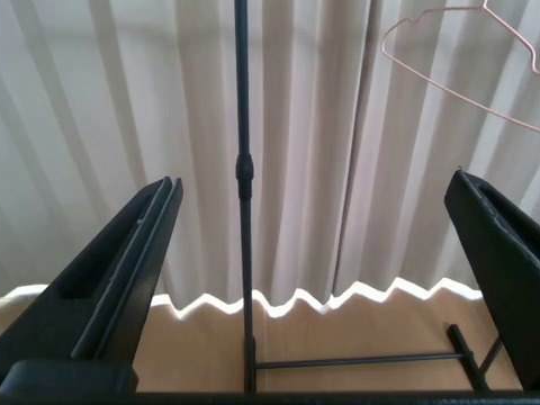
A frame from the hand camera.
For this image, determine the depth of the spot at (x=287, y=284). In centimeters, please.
That's 142.7 centimeters.
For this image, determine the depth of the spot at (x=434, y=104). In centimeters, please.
That's 103.4 centimeters.
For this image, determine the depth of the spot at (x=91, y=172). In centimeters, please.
That's 114.2 centimeters.
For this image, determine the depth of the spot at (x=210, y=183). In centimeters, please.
That's 115.1 centimeters.
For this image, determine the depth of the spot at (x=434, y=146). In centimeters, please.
That's 114.0 centimeters.
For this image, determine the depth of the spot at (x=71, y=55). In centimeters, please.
That's 94.0 centimeters.
